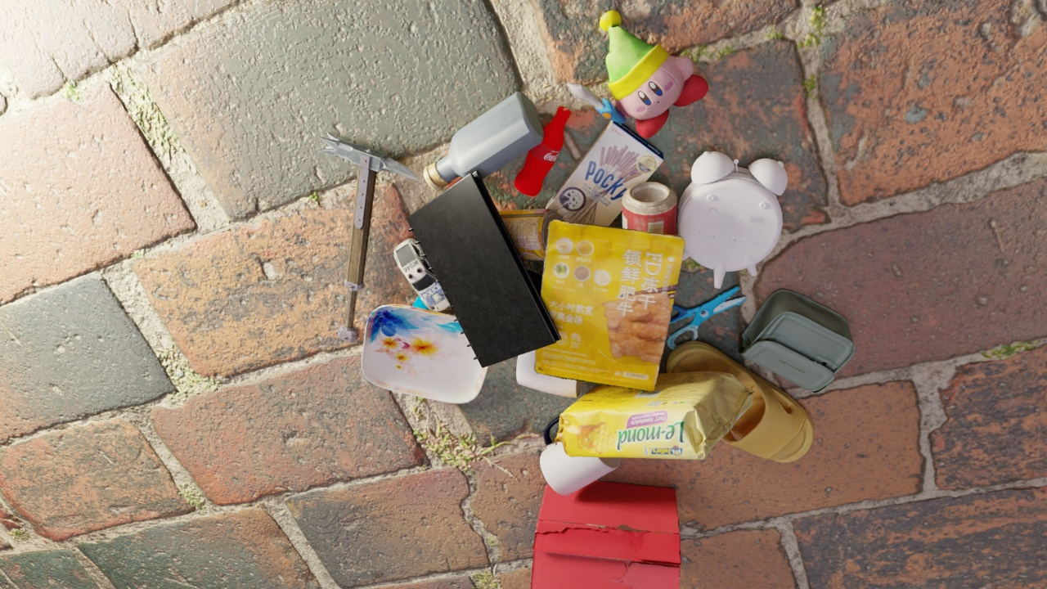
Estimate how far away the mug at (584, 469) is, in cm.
116.2
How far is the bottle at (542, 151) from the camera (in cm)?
95.0
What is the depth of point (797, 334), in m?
0.97
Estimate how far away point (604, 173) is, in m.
0.95
